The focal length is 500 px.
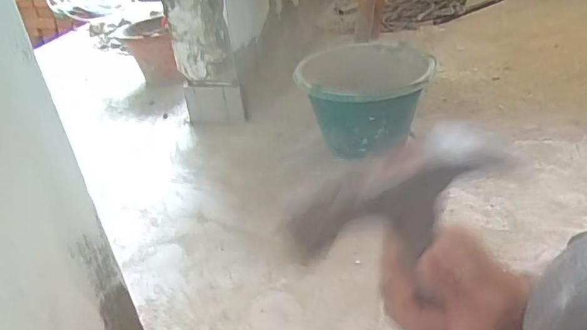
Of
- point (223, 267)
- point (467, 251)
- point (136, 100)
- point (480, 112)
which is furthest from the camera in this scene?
point (136, 100)

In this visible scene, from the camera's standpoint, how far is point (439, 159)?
3.347 feet

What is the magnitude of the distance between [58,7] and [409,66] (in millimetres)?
1422

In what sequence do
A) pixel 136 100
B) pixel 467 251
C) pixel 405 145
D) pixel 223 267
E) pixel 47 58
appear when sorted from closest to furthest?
1. pixel 467 251
2. pixel 223 267
3. pixel 405 145
4. pixel 136 100
5. pixel 47 58

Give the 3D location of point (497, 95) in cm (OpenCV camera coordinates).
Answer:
(49.7, -17.0, 121.8)

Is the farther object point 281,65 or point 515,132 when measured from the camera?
point 281,65

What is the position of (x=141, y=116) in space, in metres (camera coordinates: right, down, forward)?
(-0.374, -0.119, 1.228)

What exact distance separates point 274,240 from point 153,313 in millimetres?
219

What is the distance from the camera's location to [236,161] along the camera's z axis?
103.2 cm

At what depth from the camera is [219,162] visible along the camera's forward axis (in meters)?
1.037

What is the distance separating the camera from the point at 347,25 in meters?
1.705

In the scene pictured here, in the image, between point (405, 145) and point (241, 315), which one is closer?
point (241, 315)

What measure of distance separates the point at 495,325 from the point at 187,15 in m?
0.891

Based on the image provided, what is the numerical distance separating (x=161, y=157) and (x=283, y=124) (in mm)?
289

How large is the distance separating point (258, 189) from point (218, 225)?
0.141 meters

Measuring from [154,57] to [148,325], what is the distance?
31.90 inches

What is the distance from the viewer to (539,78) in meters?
1.261

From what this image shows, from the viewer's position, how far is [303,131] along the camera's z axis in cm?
114.9

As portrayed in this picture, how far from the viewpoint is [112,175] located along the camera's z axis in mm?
1049

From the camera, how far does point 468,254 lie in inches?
11.45

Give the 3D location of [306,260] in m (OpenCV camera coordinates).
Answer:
(0.006, 0.046, 0.240)

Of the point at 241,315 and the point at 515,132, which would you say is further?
the point at 515,132

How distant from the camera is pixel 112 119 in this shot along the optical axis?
1.251m
